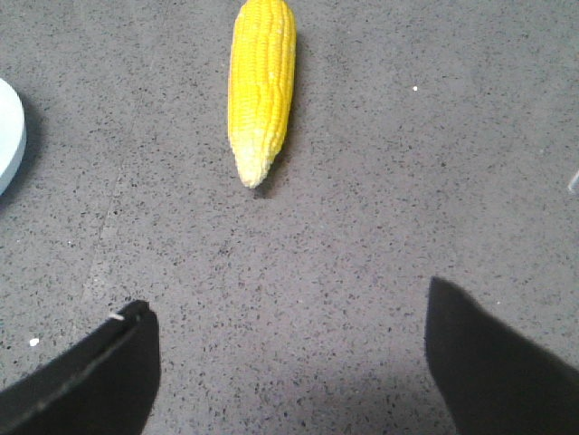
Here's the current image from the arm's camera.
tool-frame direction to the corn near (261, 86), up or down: up
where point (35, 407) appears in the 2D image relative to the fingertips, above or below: below
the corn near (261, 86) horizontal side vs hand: left
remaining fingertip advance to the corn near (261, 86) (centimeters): 22.6
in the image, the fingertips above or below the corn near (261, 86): below
